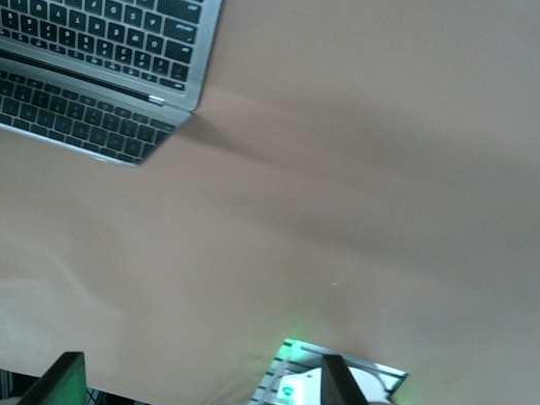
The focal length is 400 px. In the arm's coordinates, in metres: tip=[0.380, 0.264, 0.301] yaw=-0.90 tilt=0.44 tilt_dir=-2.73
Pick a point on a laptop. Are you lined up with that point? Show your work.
Laptop: pixel (79, 58)
Spot straight below the gripper: (254, 123)
Gap right in the picture ≈ -0.178 m
Gap up in the picture ≈ 0.066 m
Picture right, in the arm's axes = (cos(yaw), sin(yaw)) = (cos(-0.90), sin(-0.90)) = (0.622, -0.783)
Picture up, in the arm's axes = (-sin(yaw), cos(yaw)) = (0.783, 0.622)
Move = gap right * picture right + gap up * picture up = -0.178 * (0.622, -0.783) + 0.066 * (0.783, 0.622) = (-0.059, 0.180) m
Goal = tip + move = (0.380, 0.264) + (-0.059, 0.180) = (0.321, 0.444) m
Length of the move = sqrt((-0.059)^2 + 0.180^2) = 0.189 m
Lined up (within 0.02 m)? 0.189 >= 0.02, so no
